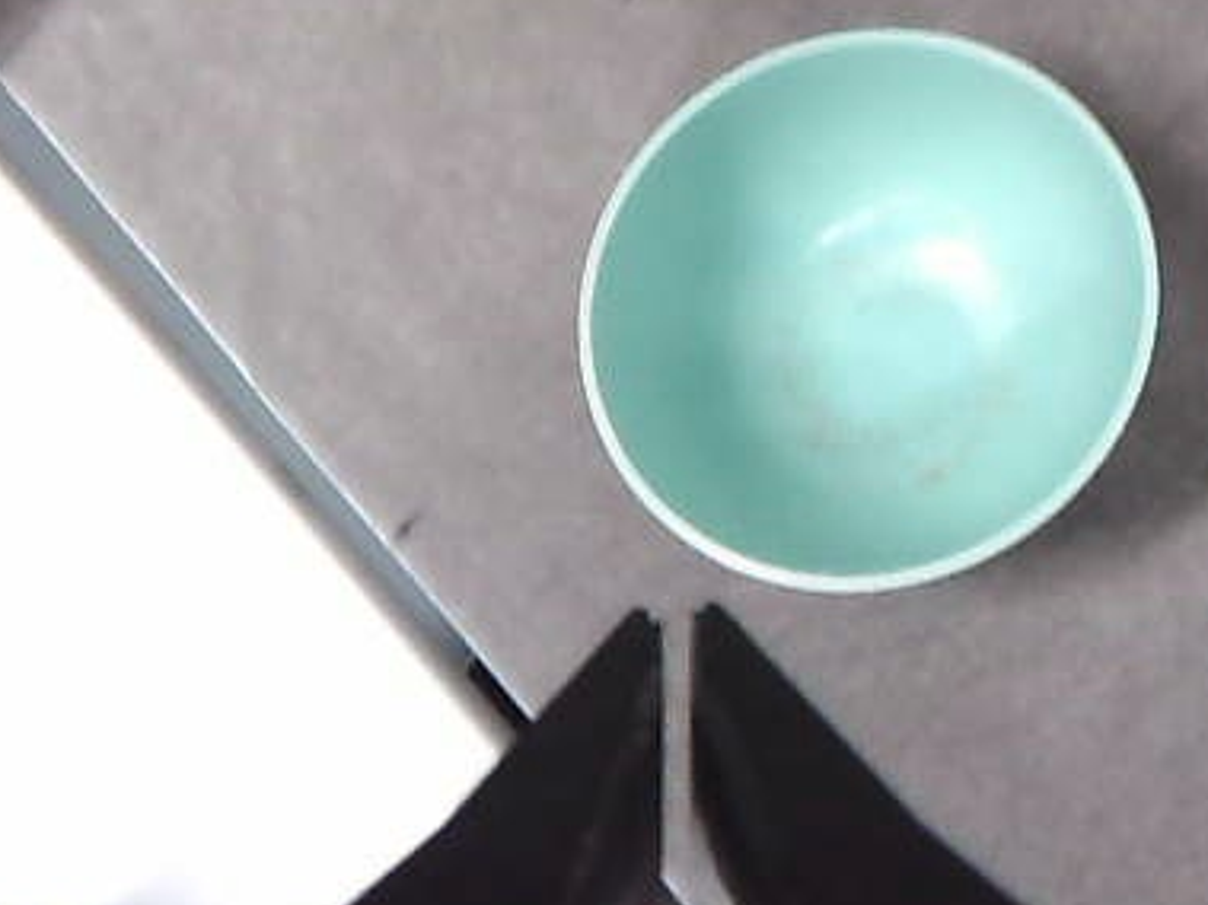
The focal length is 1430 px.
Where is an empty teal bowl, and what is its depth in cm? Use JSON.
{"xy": [868, 307], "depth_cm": 35.2}
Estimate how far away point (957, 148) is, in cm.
32.9
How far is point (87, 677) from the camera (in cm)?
38.6
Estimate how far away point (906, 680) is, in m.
0.324
